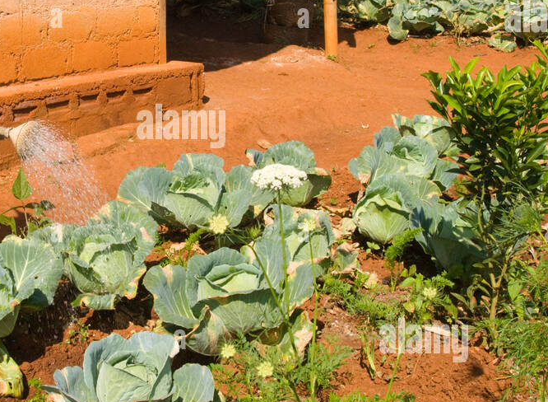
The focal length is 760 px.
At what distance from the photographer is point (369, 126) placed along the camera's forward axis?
6826mm

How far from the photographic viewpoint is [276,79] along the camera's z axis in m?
7.83

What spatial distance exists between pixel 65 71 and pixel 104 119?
462mm

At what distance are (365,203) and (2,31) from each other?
2.63m

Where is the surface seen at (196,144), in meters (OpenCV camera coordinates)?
(-0.59, -0.43, 5.71)

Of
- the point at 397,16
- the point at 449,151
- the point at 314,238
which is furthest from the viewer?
the point at 397,16

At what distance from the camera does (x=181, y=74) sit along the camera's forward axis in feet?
19.7

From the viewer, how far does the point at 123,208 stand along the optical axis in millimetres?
3558

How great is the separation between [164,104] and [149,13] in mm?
716

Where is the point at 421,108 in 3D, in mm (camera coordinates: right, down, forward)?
(1390, -887, 7400)

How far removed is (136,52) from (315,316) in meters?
3.60

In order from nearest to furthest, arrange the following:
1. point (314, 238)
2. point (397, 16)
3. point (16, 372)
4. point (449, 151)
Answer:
point (16, 372) → point (314, 238) → point (449, 151) → point (397, 16)

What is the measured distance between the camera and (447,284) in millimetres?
3645

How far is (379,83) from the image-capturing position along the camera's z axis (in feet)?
27.3

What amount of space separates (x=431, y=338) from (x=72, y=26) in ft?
11.0

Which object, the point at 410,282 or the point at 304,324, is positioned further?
the point at 410,282

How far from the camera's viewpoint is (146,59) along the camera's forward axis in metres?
5.87

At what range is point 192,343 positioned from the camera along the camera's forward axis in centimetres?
290

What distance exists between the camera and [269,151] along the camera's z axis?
4.33 m

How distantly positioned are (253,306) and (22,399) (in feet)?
3.15

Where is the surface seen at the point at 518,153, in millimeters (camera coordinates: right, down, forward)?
(966, -192, 3156)

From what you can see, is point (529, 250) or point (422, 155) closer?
point (529, 250)

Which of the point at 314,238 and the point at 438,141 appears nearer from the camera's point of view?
the point at 314,238
